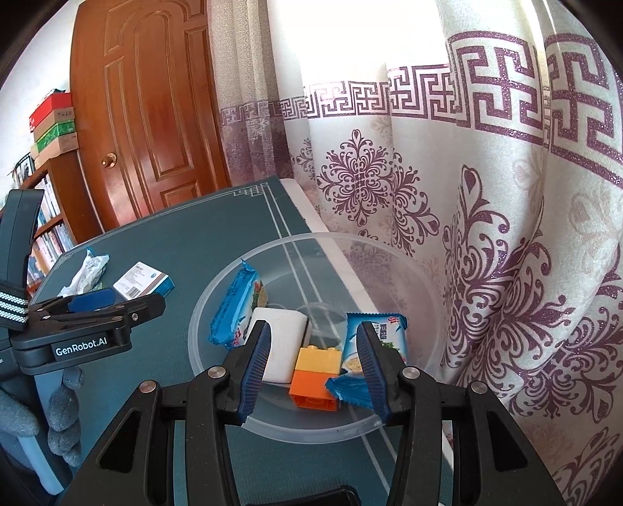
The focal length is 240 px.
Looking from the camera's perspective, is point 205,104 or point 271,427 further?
point 205,104

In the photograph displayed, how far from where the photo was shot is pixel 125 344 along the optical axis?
0.10m

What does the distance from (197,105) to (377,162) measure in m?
0.91

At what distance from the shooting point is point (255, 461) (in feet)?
0.41

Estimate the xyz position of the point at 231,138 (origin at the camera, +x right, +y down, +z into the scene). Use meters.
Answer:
(-0.213, -0.331, 0.545)

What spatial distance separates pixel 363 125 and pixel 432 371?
0.974ft

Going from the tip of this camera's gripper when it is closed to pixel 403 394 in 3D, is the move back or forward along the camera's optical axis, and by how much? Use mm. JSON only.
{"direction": "back", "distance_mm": 62}

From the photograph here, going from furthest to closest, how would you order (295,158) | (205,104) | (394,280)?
(205,104) → (295,158) → (394,280)

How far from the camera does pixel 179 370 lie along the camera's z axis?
0.628 feet

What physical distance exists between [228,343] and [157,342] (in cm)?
12.3

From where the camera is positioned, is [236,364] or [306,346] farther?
[306,346]

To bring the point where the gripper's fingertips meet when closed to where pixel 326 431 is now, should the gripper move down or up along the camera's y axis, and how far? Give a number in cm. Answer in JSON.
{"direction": "down", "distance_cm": 6.3}

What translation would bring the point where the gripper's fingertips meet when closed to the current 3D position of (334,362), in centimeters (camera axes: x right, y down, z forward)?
(1.4, 3.2, 2.8)

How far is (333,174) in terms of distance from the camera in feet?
1.03

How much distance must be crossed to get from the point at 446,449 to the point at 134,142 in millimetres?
1277

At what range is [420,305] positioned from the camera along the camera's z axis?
0.667 ft

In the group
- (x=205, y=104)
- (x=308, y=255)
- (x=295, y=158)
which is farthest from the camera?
(x=205, y=104)

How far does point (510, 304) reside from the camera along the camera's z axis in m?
0.09

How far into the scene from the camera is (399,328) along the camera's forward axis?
0.17 m

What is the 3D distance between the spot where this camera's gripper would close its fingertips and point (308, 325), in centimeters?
6.6

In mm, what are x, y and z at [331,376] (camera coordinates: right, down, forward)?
(13, 76, 148)

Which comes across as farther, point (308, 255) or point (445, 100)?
point (308, 255)

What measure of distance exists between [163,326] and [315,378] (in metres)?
0.20

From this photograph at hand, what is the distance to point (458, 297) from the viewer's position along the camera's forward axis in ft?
0.42

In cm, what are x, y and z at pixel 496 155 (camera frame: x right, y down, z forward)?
(7.9, -4.6, 7.2)

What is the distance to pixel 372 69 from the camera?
9.08 inches

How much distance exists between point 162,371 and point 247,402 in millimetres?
185
